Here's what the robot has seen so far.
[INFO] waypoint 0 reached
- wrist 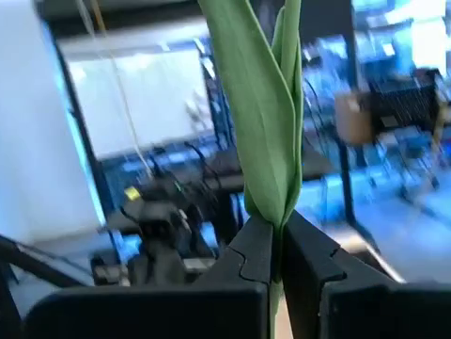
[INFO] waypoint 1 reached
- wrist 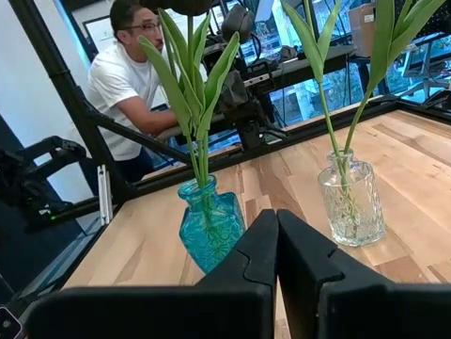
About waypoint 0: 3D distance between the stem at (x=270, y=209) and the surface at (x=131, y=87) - 3.09 m
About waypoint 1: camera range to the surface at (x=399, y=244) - 0.32 m
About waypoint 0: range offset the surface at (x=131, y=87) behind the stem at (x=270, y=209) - 2.85 m
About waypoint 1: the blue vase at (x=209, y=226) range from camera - 0.33 m
